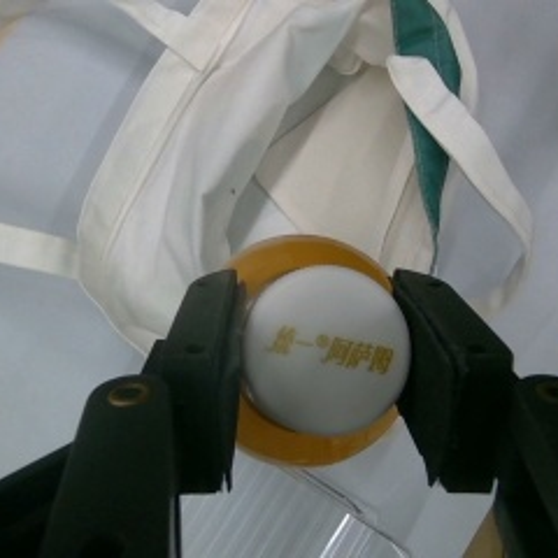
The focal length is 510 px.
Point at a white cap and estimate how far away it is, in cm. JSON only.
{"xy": [326, 342], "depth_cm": 8.9}
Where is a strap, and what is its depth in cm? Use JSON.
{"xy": [440, 110], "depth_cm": 28.6}
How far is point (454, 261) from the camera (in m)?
0.378
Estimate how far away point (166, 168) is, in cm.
35.4
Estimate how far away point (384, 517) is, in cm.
35.4
